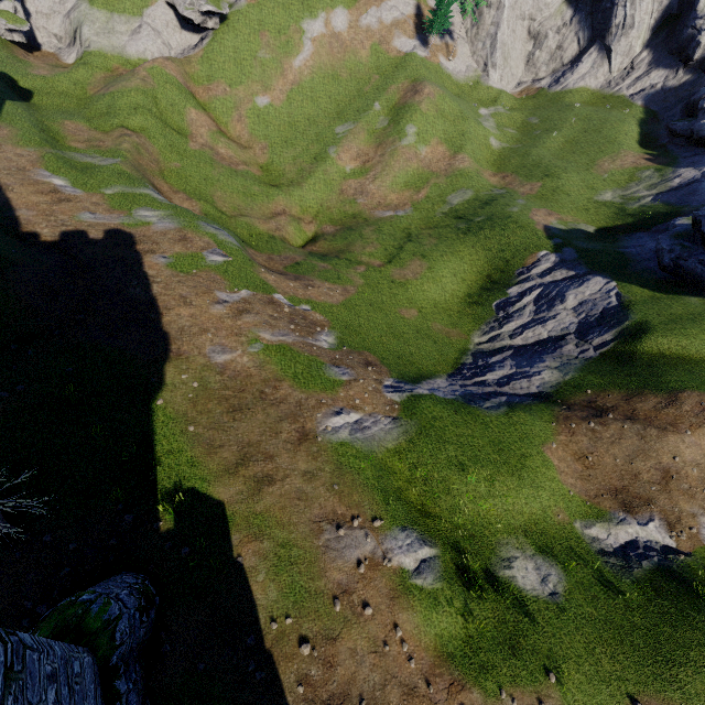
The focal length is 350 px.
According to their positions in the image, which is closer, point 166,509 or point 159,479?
point 166,509

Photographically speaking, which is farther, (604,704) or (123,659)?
(604,704)

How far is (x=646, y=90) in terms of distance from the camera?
51.8m

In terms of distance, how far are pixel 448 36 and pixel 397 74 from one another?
48.1ft

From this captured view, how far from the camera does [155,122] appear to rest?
38.4 metres

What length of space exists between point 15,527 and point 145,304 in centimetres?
1254

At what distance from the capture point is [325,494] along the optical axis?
15.3 m

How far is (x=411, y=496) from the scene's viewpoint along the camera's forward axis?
1706 cm

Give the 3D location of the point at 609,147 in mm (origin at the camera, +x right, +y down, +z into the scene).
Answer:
(34683, -27702, 47531)

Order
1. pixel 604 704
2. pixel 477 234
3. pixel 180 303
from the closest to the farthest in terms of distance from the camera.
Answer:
pixel 604 704
pixel 180 303
pixel 477 234

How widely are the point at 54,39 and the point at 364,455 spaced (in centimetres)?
6404

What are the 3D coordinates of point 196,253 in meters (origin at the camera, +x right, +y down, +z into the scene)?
(-11.37, -7.19, 25.72)

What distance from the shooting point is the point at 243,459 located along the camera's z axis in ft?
51.7

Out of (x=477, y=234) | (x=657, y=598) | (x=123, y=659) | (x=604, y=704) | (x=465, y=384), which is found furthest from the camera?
(x=477, y=234)

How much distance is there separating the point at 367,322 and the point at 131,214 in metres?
19.9

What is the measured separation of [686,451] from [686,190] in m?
37.0

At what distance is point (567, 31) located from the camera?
57.1 m

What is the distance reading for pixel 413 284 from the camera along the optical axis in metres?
34.5

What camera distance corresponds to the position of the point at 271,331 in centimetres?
2259

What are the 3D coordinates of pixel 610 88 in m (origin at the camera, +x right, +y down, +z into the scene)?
(39.69, -40.53, 54.16)

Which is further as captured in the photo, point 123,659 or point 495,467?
point 495,467

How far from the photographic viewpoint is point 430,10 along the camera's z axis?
51.5 m

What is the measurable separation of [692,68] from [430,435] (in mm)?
69682
